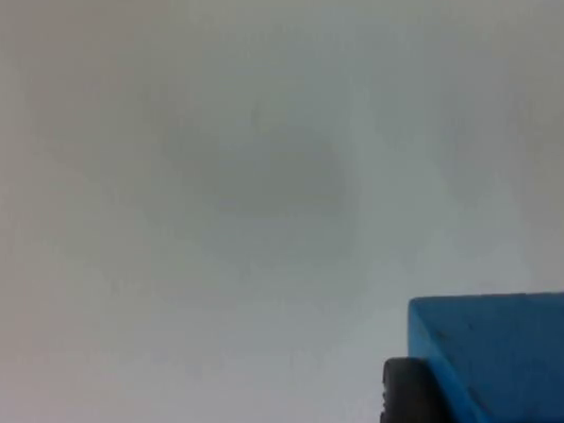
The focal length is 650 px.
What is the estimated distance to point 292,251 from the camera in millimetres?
242

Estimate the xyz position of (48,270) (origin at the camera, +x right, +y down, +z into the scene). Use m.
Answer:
(-0.083, 0.021, 0.238)

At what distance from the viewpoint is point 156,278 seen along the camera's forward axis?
0.789 feet

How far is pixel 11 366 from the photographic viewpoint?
24.0 cm

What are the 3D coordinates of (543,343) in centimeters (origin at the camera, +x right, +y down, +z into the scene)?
(4.2, 2.2, 10.5)

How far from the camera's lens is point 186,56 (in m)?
0.232

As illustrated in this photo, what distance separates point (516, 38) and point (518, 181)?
0.052 metres

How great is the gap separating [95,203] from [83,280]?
28 mm

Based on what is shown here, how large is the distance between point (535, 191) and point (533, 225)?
1.3 cm

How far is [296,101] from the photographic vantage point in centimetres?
23.6

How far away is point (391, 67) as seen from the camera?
0.237 meters

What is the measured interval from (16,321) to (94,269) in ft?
0.108

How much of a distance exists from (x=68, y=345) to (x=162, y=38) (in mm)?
115

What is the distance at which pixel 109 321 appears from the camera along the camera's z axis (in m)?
0.241

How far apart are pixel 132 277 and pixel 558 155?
16.5 cm

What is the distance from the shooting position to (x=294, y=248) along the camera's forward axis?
242 millimetres

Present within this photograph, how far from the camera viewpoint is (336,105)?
23.8 centimetres

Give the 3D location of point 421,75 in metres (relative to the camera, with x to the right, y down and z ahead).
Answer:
(0.051, -0.050, 0.238)
